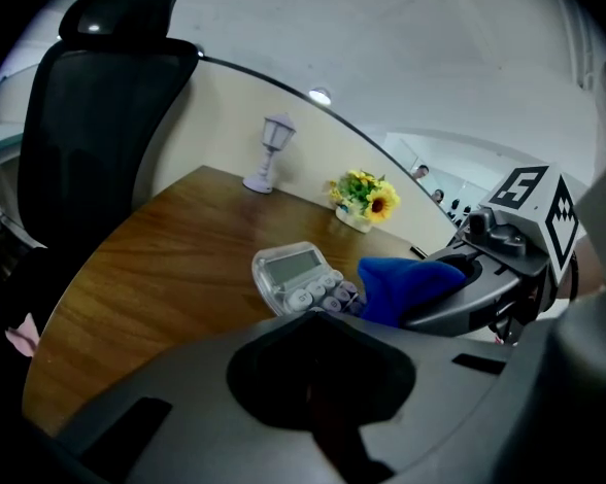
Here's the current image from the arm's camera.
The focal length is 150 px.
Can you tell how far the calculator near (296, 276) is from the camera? 15.1 centimetres
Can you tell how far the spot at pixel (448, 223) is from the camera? 81.9 centimetres
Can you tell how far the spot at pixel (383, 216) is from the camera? 40.0 centimetres
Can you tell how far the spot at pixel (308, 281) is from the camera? 15.3 centimetres
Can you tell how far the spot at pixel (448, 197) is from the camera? 278.1 centimetres
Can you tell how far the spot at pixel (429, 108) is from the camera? 146.9 centimetres
